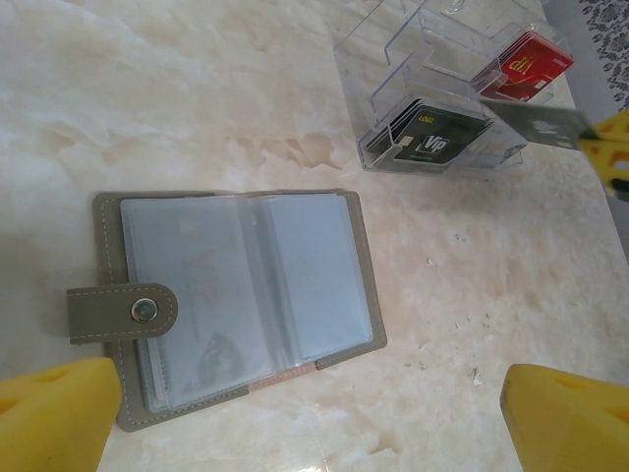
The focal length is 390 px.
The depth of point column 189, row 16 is 23.2 centimetres.
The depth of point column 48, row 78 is 17.7 centimetres.
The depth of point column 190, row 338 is 17.5 centimetres.
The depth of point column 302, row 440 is 20.2 centimetres.
